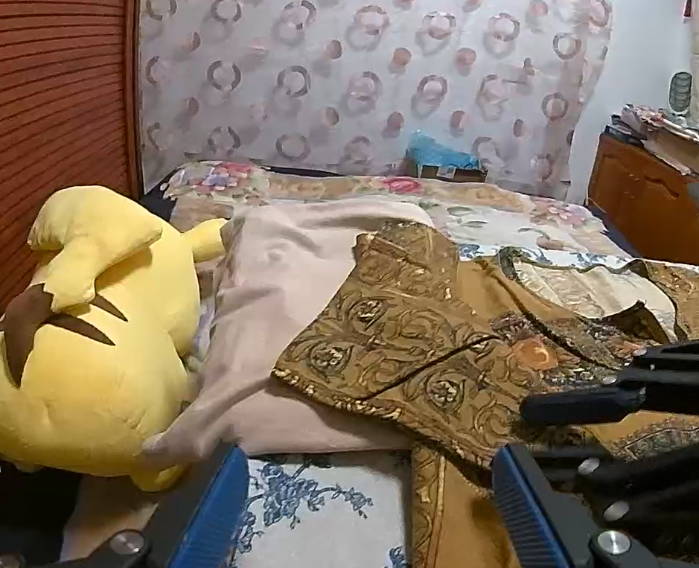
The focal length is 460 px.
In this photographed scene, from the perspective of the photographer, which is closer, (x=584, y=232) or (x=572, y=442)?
(x=572, y=442)

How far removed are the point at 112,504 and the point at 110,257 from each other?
272mm

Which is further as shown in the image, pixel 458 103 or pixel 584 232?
pixel 458 103

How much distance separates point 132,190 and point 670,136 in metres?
2.056

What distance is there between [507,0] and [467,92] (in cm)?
51.7

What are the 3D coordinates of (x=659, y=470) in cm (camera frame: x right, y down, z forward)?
(11.0, 6.4, 12.5)

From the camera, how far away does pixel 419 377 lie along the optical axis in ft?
0.758

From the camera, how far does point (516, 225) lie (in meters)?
1.314

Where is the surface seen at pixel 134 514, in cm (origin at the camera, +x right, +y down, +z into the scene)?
(-23.5, 23.8, 40.7)

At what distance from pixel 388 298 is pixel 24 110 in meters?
0.735

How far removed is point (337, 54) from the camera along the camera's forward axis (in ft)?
6.140

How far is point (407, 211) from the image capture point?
1.264 feet

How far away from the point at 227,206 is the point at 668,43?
242.5 cm

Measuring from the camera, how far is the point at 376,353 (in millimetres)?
243

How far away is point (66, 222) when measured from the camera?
46.1 centimetres

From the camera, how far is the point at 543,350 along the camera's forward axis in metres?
0.302

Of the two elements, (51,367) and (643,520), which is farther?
(51,367)

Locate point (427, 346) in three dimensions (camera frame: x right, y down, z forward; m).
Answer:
(0.043, 0.034, 0.247)

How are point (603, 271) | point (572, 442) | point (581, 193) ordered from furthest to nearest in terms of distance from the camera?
point (581, 193)
point (603, 271)
point (572, 442)

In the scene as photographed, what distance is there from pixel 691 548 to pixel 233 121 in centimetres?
215.3

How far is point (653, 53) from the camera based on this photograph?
6.048ft

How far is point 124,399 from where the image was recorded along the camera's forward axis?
0.378 meters

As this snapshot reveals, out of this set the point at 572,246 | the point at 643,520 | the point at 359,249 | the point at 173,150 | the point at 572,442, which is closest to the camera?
the point at 643,520
